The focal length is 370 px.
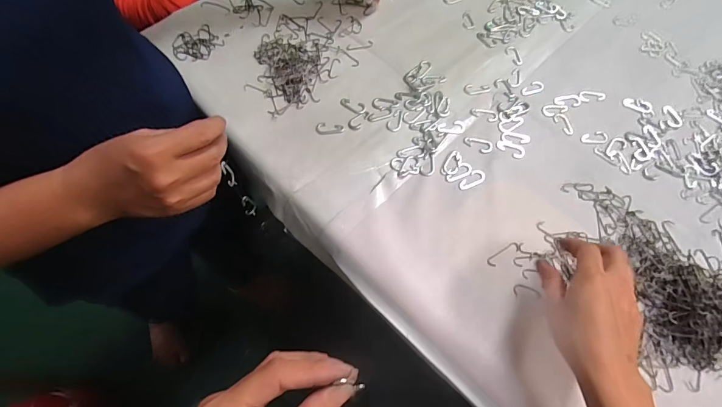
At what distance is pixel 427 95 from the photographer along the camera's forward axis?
522mm

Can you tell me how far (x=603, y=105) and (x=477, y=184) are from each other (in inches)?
9.28

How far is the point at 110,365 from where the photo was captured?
974 mm

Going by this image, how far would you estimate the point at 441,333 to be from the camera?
37.9 cm

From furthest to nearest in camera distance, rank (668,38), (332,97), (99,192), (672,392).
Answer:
(668,38)
(332,97)
(672,392)
(99,192)

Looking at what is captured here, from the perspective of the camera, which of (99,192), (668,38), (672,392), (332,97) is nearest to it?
(99,192)

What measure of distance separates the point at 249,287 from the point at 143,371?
1.211 feet

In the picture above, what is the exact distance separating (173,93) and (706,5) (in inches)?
33.63

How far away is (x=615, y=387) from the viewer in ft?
0.886

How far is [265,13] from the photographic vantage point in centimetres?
60.0

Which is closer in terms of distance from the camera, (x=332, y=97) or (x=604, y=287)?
(x=604, y=287)

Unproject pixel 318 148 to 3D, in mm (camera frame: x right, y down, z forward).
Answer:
(-56, -71, 481)

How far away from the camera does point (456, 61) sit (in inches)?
21.75

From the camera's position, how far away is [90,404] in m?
0.930

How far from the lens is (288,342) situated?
117.1cm

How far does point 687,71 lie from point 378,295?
56.9cm

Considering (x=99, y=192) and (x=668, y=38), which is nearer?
(x=99, y=192)

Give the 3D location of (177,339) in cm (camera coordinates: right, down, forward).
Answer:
(-52.5, 38.8, 105.4)

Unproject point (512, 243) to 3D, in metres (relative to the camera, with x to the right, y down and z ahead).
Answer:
(0.175, 0.046, 0.423)

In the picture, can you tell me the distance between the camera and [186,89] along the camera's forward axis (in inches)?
20.24

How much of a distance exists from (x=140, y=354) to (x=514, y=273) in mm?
1089

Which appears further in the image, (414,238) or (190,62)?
(190,62)

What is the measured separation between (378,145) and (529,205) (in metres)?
0.200
